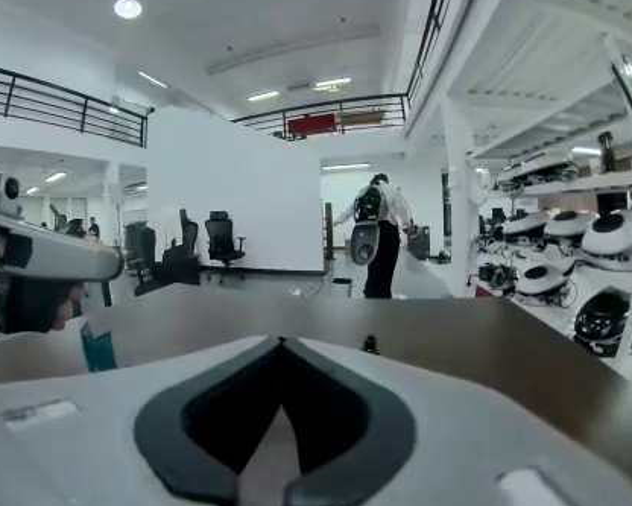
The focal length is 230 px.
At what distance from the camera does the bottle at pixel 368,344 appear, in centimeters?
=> It's roughly 33.3 centimeters from the lens.
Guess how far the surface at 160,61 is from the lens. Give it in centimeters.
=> The depth is 401.4 centimeters.
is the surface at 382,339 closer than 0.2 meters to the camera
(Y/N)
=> N
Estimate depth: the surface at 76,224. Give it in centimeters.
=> I'd estimate 204.3 centimeters.
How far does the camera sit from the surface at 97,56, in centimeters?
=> It's roughly 248.2 centimeters from the lens.
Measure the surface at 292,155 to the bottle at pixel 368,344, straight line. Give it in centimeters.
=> Close to 370.8 centimeters.
